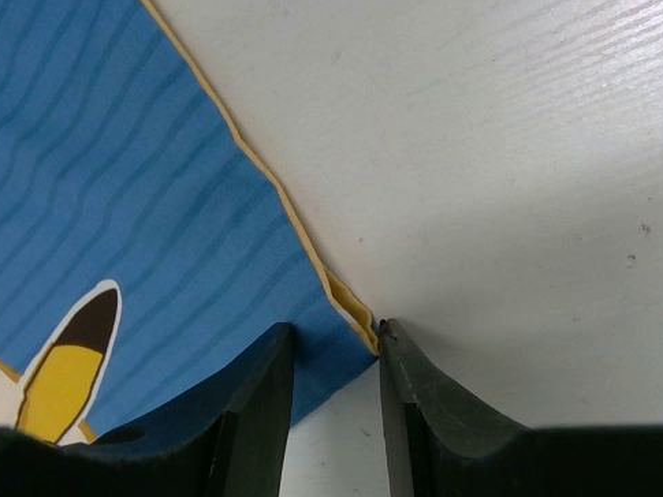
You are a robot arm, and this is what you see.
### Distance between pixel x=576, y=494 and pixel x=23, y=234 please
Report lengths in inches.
My estimate is 8.7 inches.

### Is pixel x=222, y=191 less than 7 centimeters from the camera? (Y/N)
N

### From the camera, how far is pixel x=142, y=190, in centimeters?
Close to 17.3 centimeters.

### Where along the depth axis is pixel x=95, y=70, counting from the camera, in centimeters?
16.9 centimeters.

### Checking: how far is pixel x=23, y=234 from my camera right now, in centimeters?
The camera is 20.8 centimeters from pixel x=23, y=234.

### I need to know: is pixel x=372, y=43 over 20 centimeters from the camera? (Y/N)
N

